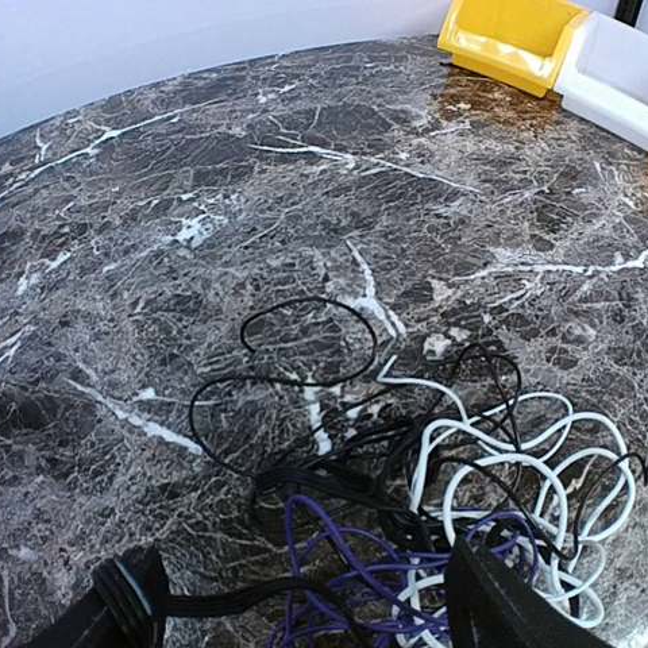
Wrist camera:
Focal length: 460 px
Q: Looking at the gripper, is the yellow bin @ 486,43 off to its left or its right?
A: Looks like right.
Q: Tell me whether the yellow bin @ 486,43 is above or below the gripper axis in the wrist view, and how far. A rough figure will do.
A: 19 cm up.
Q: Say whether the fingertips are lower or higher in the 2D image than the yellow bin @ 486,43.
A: The fingertips are lower in the 2D image.
